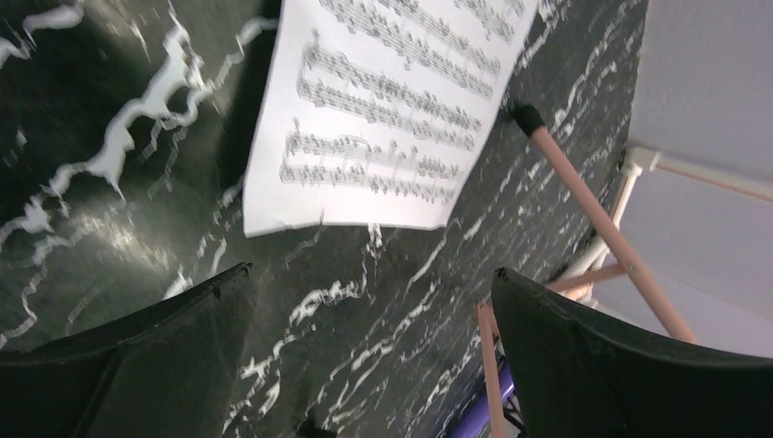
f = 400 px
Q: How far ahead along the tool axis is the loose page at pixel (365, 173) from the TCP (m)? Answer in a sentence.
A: The approach depth from the fingertips to the loose page at pixel (365, 173) is about 0.097 m.
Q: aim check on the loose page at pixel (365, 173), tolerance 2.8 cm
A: No.
